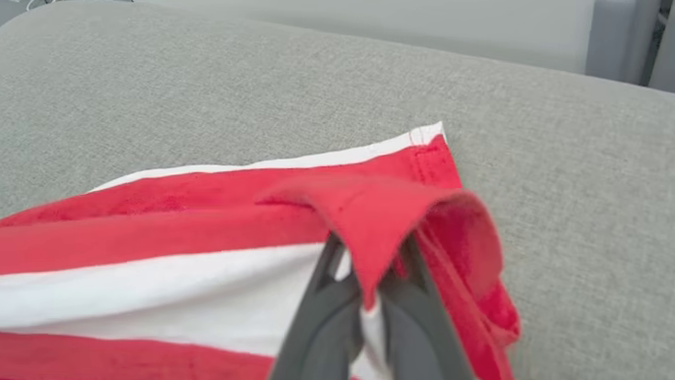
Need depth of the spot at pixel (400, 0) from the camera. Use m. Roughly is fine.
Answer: The depth is 0.62 m.
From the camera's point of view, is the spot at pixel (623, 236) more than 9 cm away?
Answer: yes
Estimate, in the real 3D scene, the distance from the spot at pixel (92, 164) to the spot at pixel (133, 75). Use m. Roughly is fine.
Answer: It's about 0.10 m.
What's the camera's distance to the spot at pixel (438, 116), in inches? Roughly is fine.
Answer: Depth: 10 in.
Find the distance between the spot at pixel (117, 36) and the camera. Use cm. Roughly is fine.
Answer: About 45 cm from the camera.
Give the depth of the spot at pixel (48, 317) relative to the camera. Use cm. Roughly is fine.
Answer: Close to 17 cm.
